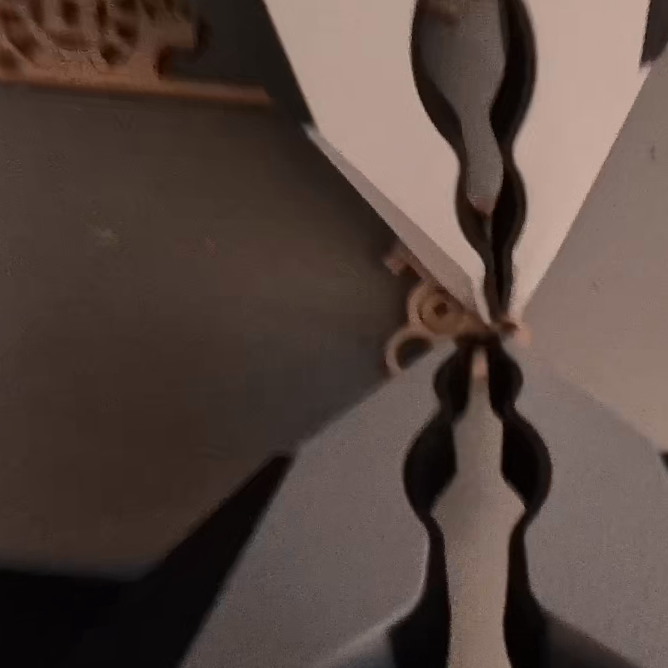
Compare the depth of the surface at [339, 525] and the surface at [114, 592]. Which is farther? Tell me briefly.
The surface at [114, 592].
Depth of the surface at [362, 349] minus depth of the surface at [220, 650]? (Unit: centimetres) Round it. Tell me briefly.
About 10 centimeters.
the depth at the surface at [597, 551]? (Unit: centimetres) Round it. Answer in a sentence.
It's about 7 centimeters away.
What's the camera's distance to the surface at [119, 42]? (Unit: centimetres) Round it. Tell me briefly.
Roughly 17 centimeters from the viewpoint.
